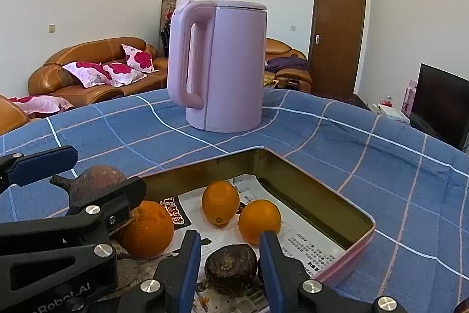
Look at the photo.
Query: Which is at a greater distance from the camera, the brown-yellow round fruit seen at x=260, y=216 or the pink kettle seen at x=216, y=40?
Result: the pink kettle
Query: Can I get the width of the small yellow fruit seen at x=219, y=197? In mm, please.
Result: approximately 33 mm
